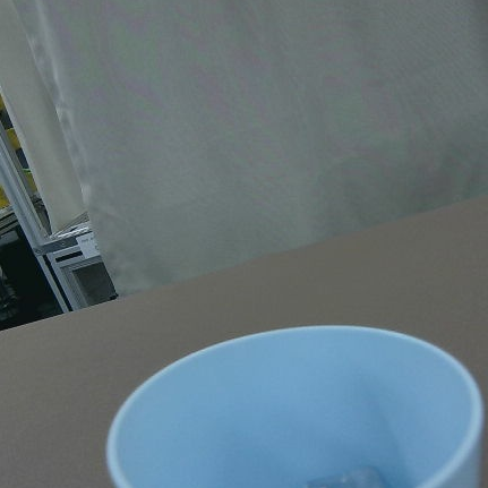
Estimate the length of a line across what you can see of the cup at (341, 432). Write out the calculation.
Actual size ≈ 9.4 cm
Endpoints: (110, 432), (480, 432)
Apparent size = 480 - 110 = 370 px
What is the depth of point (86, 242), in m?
1.076
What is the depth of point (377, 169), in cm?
100.1
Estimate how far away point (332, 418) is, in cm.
18.0
